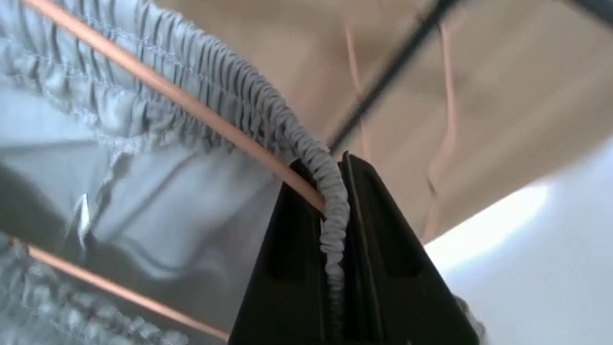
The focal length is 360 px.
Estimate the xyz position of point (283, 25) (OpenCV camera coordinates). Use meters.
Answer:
(-0.037, -0.238, 0.583)

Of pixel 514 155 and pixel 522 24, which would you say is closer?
pixel 522 24

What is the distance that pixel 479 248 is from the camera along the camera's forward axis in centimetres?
101.8

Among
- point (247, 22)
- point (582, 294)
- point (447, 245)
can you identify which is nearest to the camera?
point (247, 22)

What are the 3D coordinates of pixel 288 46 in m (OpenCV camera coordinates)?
(-0.030, -0.216, 0.616)

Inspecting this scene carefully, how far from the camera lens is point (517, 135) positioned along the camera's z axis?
2.661 feet

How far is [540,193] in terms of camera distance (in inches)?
35.62

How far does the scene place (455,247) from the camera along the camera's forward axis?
1081mm

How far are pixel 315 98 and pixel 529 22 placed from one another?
403mm

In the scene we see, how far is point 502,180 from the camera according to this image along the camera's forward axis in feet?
3.088

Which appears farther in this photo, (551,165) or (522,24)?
(551,165)

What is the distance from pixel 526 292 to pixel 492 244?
148 millimetres

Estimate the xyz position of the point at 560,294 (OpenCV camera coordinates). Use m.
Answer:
(0.600, 0.288, 0.830)

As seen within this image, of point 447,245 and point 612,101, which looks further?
point 447,245

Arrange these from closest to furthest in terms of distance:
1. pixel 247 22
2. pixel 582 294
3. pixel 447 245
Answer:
pixel 247 22, pixel 582 294, pixel 447 245

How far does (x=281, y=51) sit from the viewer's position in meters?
0.624

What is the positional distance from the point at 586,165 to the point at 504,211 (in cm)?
22.0

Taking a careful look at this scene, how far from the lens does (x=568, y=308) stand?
0.813 metres

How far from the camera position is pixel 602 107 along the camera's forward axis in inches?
28.48

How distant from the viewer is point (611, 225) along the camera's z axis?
0.775 metres

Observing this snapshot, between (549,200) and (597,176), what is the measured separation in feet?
0.365

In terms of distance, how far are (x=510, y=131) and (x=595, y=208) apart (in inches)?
10.27

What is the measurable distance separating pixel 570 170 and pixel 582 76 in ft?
0.895
